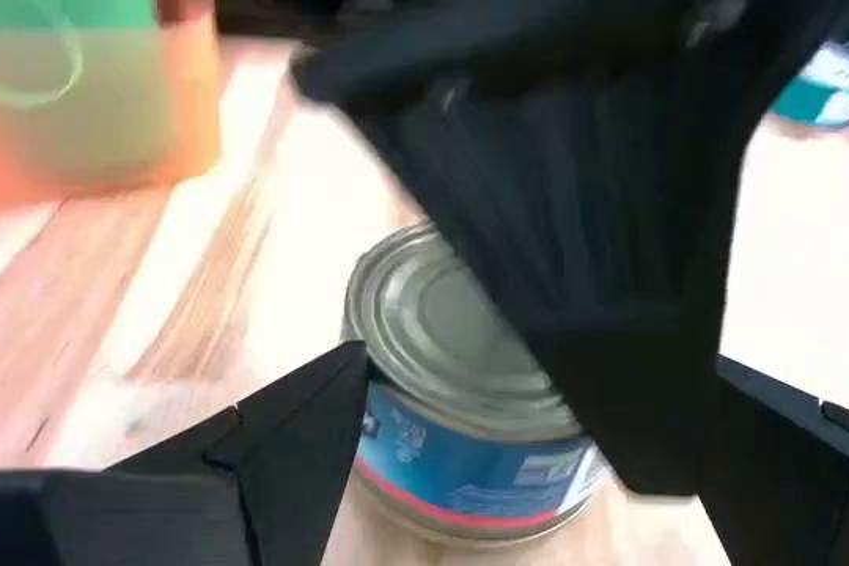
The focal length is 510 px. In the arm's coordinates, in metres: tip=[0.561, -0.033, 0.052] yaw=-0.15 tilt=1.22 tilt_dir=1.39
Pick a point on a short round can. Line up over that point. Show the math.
Short round can: pixel (464, 395)
Where the gripper would land: (525, 366)
Offset right in the image ≈ -0.013 m
Offset up in the image ≈ -0.009 m
Image right, in the arm's axes = (cos(yaw), sin(yaw)) = (cos(-0.15), sin(-0.15)) = (0.989, -0.149)
Image up, in the arm's axes = (-sin(yaw), cos(yaw)) = (0.149, 0.989)
Move = offset right · image right + offset up · image up = -0.013 · (0.989, -0.149) + (-0.009) · (0.149, 0.989) = (-0.014, -0.007) m
Target = tip + move = (0.561, -0.033) + (-0.014, -0.007) = (0.547, -0.040) m
Length of the move = √((-0.014)² + (-0.007)²) = 0.016 m
Lined up already (within 0.02 m)? 0.016 < 0.02, so yes
